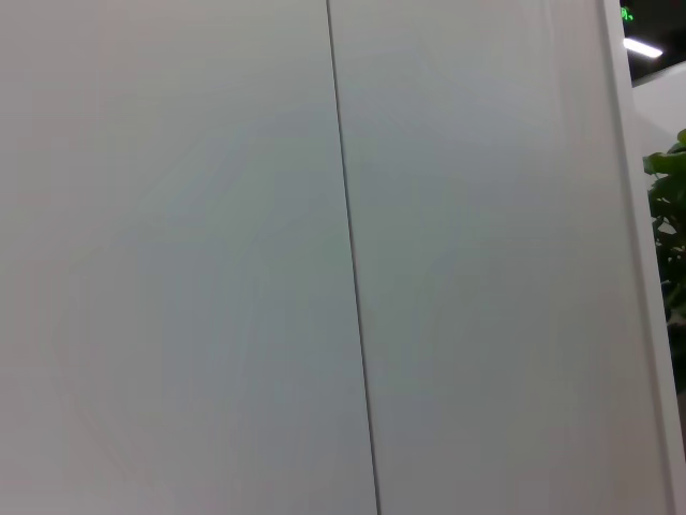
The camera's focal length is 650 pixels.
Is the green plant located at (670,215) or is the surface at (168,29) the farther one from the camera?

green plant located at (670,215)

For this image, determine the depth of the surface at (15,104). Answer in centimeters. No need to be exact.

49

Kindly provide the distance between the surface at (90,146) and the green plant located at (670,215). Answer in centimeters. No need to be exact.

260

